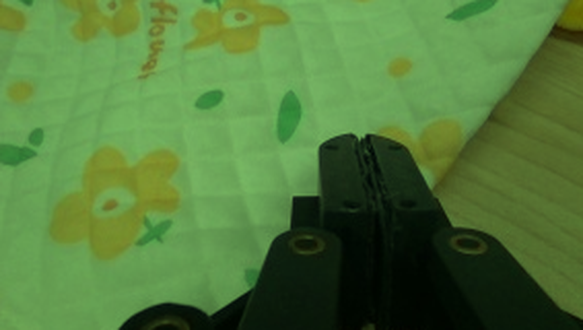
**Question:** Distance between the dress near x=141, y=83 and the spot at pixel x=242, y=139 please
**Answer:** about 1.4 in

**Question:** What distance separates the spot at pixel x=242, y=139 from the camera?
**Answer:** about 4.4 in

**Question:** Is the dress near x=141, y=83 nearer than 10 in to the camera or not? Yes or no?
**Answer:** yes

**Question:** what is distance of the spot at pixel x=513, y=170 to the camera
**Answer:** about 4.4 in

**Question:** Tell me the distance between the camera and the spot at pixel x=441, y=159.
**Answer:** about 4.3 in

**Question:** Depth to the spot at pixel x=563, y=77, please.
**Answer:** about 4.8 in

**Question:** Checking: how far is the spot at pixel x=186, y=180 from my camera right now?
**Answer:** about 4.2 in

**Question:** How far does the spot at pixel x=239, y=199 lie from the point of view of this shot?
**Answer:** about 4.2 in

